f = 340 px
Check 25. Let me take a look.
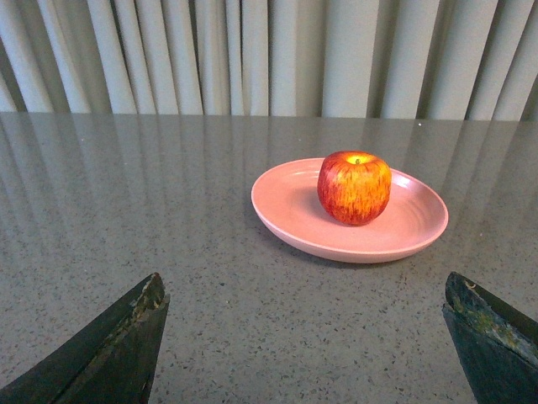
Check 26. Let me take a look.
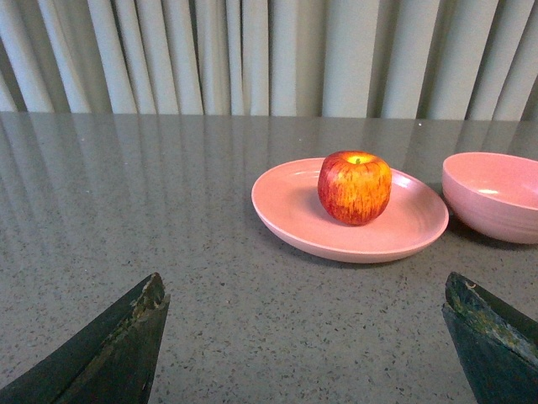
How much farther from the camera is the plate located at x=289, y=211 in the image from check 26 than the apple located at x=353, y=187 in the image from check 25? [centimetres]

5.6 centimetres.

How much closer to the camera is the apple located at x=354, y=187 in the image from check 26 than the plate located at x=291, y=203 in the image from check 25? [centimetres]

7.1 centimetres.

